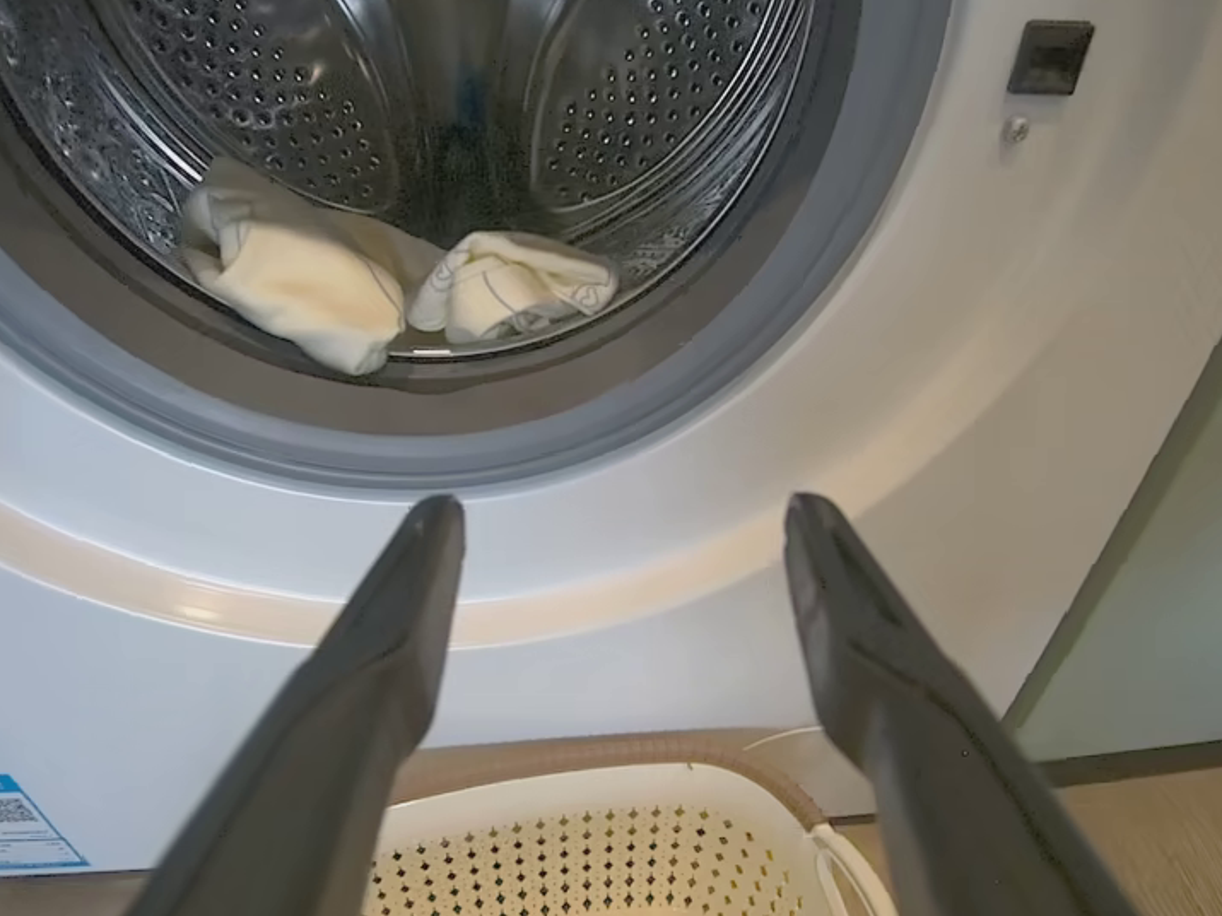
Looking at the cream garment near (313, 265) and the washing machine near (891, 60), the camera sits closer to the washing machine.
